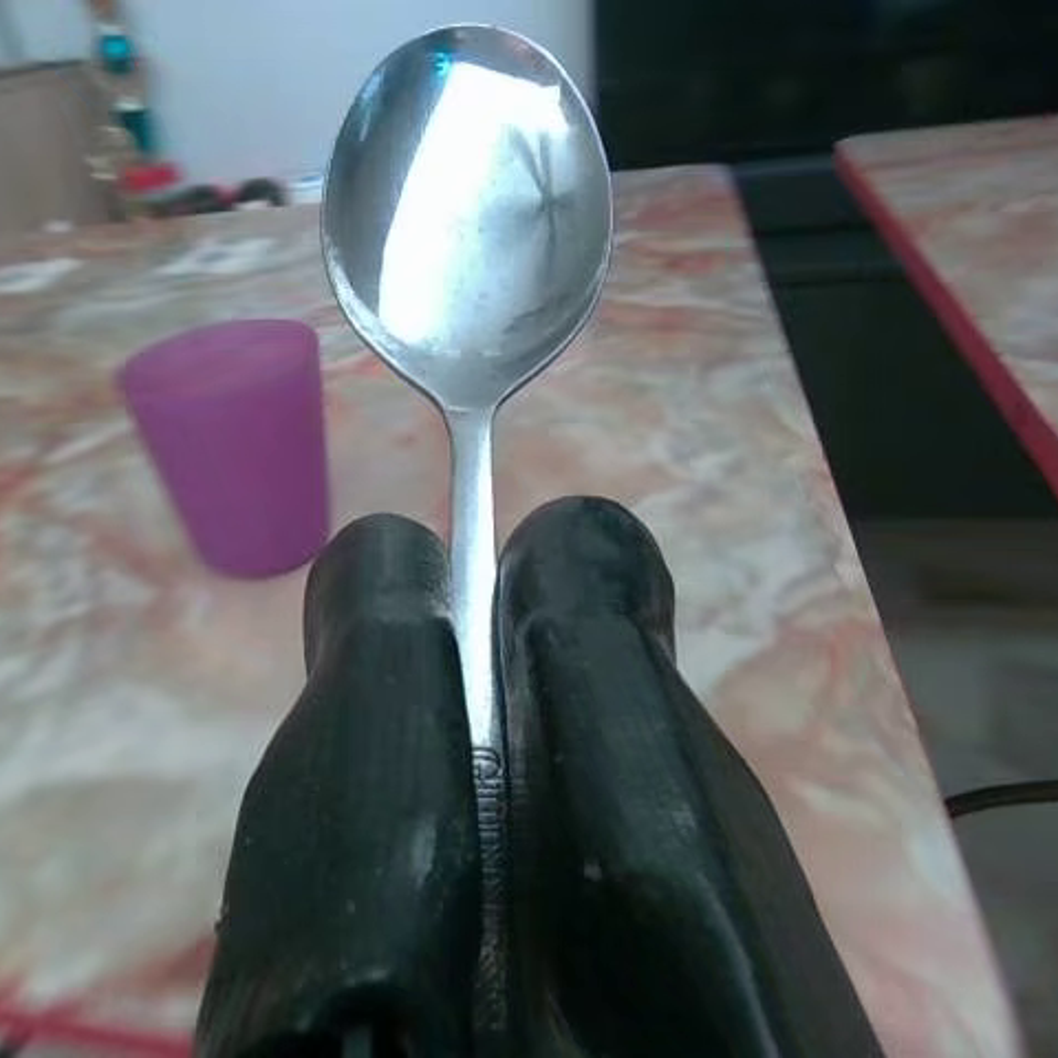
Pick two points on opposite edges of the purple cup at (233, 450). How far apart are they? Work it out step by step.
Real span ≈ 5.3 cm
Edges: (153, 458), (324, 443)
Span in the image = √((324 − 153)² + (458 − 443)²) = 172 px
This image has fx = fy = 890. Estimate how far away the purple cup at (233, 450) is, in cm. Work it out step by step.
Distance = focal length × real span / span in the image = 890 × 5.3 / 172 = 27.4 cm
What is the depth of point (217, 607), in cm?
28.8
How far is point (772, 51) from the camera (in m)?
0.952
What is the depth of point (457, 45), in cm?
12.0
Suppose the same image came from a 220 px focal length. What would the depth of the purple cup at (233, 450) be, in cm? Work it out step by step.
Distance = focal length × real span / span in the image = 220 × 5.3 / 172 = 6.8 cm
